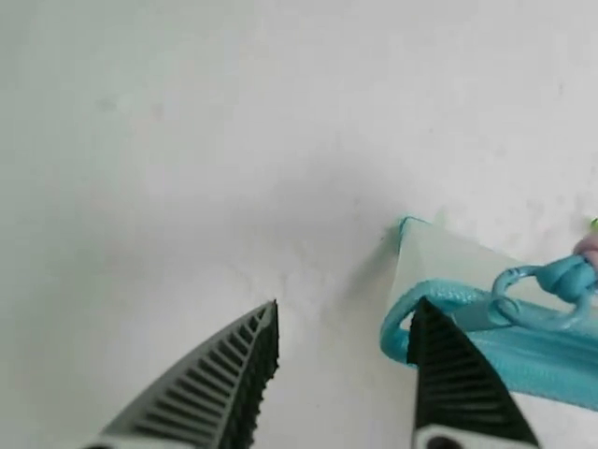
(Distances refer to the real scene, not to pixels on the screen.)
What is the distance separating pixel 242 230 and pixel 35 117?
0.238m

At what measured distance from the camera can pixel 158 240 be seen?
1.150 feet

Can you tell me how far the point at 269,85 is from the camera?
36.2 centimetres

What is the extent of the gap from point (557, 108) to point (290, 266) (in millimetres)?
235

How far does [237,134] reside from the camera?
0.358 meters

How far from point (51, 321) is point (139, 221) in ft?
0.363

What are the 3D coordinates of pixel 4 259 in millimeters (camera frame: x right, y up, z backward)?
(-262, -28, -377)

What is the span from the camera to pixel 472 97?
13.03 inches

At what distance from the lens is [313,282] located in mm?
322

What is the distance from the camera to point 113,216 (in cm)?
36.2

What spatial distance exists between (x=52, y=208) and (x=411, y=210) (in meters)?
0.308

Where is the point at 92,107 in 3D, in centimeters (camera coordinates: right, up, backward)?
(-19.1, 11.1, -39.1)

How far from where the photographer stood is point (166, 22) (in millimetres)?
396

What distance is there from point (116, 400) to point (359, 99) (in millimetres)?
307

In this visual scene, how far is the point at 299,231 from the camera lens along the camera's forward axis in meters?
0.332

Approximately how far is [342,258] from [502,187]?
12.9 centimetres

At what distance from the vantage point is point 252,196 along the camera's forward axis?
34.4 centimetres

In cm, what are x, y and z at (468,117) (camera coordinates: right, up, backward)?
(13.1, 8.5, -32.8)
